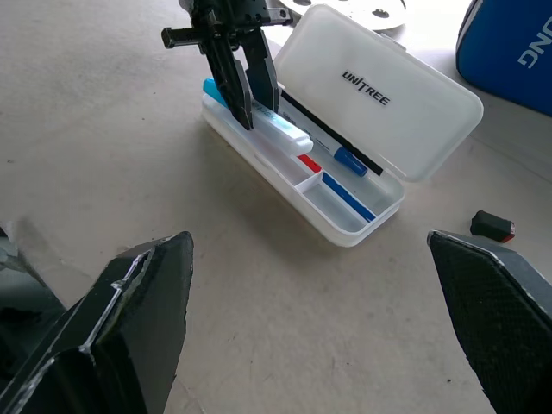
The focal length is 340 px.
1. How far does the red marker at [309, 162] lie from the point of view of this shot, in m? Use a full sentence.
From where the picture was taken, the red marker at [309, 162] is about 0.292m away.
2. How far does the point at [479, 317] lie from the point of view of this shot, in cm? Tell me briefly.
Measured from the camera, the point at [479, 317] is 7.6cm away.
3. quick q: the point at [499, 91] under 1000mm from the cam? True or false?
true
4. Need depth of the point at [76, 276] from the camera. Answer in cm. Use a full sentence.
In camera coordinates, the point at [76, 276] has a depth of 22.4cm.
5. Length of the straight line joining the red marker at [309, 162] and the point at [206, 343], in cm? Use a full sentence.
The actual distance between the red marker at [309, 162] and the point at [206, 343] is close to 16.5cm.
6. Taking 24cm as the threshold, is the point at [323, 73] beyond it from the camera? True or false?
true
